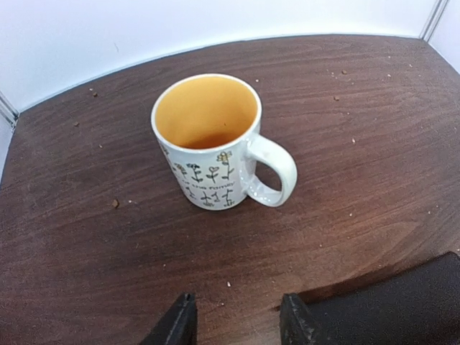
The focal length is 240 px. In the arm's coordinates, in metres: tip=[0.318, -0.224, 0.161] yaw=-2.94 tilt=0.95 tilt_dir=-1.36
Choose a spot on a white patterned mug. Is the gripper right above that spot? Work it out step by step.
White patterned mug: pixel (206, 116)
Where the gripper would land: (239, 306)
Error right in the image: about -0.033 m
Error up in the image: about 0.173 m
Image right, in the arm's axes = (cos(yaw), sin(yaw)) = (cos(-2.94), sin(-2.94)) = (-0.980, -0.200)
Image up, in the arm's axes = (-sin(yaw), cos(yaw)) = (0.200, -0.980)
Move = error right * image right + error up * image up = -0.033 * (-0.980, -0.200) + 0.173 * (0.200, -0.980) = (0.067, -0.163) m
New position = tip + move = (0.318, -0.224) + (0.067, -0.163) = (0.385, -0.387) m
Distance to move = sqrt(0.067^2 + (-0.163)^2) = 0.176 m
Lined up (within 0.02 m)? 0.176 >= 0.02, so no
